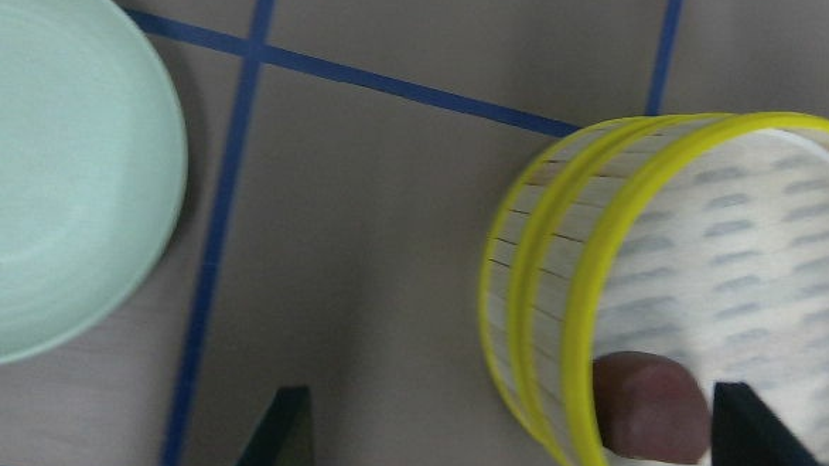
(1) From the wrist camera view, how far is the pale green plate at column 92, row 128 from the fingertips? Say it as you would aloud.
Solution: Twenty-eight centimetres.
